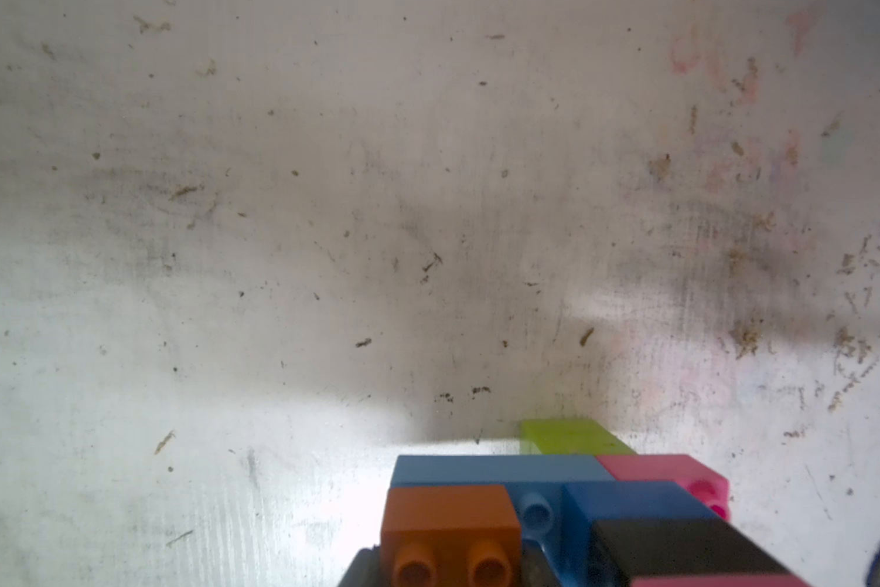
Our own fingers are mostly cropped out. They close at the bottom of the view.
Aligning the TCP with the lime green brick @ (555, 437) requires a shift to the right.
Along the gripper's pointing direction, the lime green brick @ (555, 437) lies ahead of the fingertips by six centimetres.
In the left-right direction, the short blue brick @ (539, 488) is displaced from the claw by three centimetres to the right.
The camera depth at the orange brick @ (449, 528) is nine centimetres.
From the lens, the short blue brick @ (539, 488) is about twelve centimetres away.
